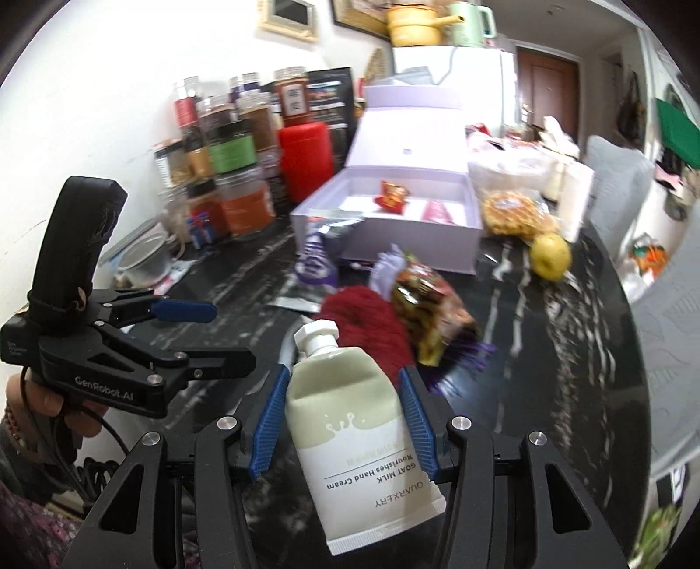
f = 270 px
I'm checking: the spot at pixel 269,328 further than 30 cm from the camera? no
How far is the spot at pixel 186,272 from where the picture was taken (centimetres)? Round it. 36 cm
How far away from the viewer does the spot at pixel 557,324 sit (centimetres)? Round it. 21 cm
i need the depth for the spot at pixel 471,440
[centimetres] Round it. 7 cm
If you stretched a string from the spot at pixel 217,105 straight to the spot at pixel 316,123, how long would it be (centimetres)? Round it. 18 cm
